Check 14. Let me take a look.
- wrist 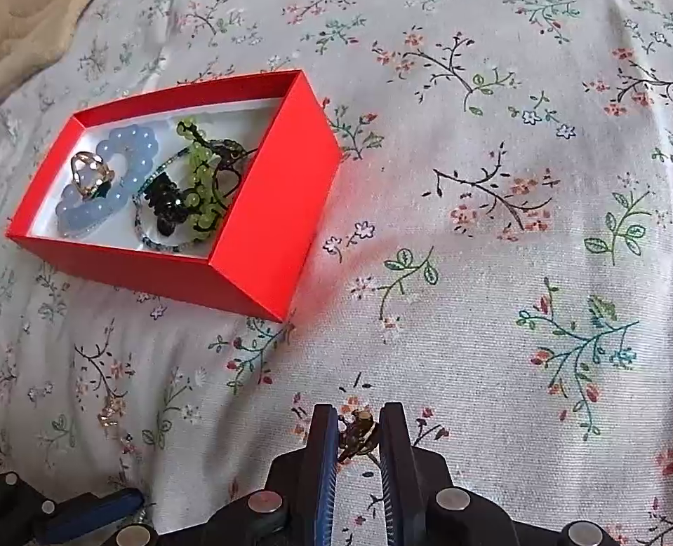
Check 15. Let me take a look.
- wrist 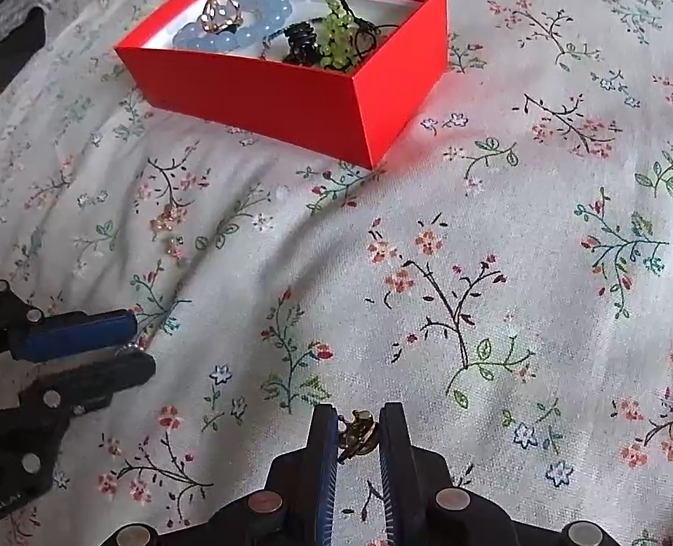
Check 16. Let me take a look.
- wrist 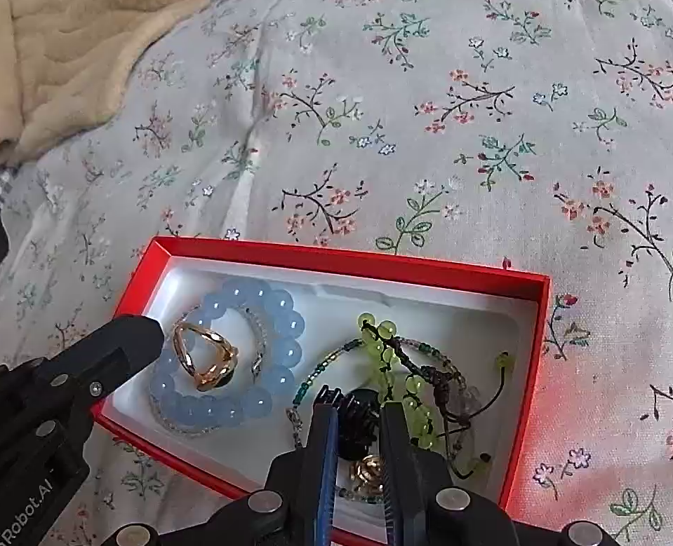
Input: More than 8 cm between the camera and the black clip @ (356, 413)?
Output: yep
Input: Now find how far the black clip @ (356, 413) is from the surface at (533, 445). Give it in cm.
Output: 7.4
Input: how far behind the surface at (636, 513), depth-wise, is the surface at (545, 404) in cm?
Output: 4.2
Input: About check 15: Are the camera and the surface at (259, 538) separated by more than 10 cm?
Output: nope
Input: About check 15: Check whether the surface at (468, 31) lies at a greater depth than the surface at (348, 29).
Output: yep
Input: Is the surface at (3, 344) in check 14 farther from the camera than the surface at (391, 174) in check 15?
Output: yep
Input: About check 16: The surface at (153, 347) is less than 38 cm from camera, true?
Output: yep
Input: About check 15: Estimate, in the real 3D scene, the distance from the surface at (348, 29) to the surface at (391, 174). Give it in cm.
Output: 8.0
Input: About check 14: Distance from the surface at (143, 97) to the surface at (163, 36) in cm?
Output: 18.3
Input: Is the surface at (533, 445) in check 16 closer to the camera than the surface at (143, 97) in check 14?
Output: yep
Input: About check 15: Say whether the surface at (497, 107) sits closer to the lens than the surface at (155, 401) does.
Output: nope
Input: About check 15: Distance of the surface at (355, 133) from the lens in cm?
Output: 18.5
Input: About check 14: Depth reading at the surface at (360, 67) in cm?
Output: 23.2
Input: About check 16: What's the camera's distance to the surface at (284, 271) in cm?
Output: 18.0
